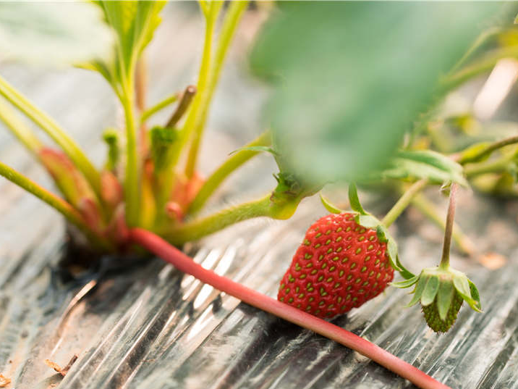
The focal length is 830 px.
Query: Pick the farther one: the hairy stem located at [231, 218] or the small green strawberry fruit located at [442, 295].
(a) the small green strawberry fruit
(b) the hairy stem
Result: (b)
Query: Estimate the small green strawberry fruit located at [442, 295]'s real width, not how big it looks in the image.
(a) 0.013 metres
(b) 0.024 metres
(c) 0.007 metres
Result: (b)
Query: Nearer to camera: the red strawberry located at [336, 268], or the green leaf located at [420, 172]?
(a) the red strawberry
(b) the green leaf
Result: (b)
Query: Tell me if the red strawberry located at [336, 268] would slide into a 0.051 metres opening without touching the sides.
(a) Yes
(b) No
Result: (a)
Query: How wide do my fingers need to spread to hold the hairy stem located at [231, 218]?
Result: 0.005 metres
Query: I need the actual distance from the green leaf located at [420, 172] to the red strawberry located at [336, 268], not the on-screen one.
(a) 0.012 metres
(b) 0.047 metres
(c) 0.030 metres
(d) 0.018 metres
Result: (b)
